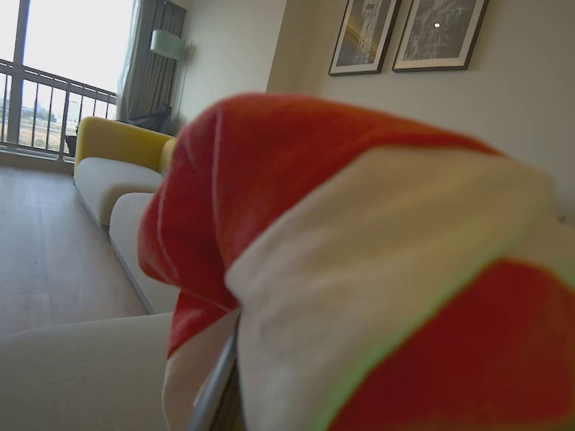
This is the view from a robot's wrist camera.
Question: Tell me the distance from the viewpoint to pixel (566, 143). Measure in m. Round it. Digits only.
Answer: 1.07

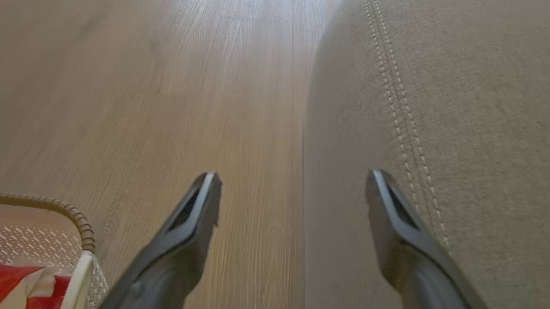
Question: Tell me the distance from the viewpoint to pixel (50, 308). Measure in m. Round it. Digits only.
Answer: 0.38

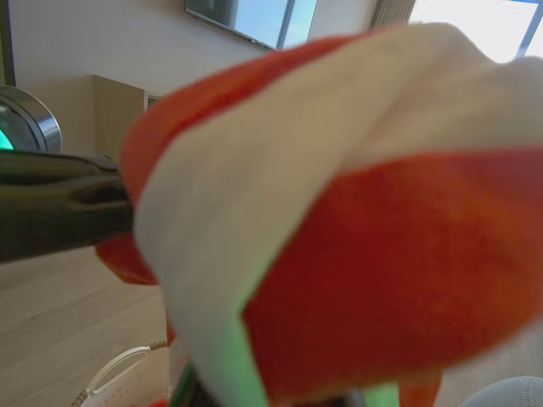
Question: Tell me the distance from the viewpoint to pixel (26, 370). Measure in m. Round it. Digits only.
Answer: 0.54

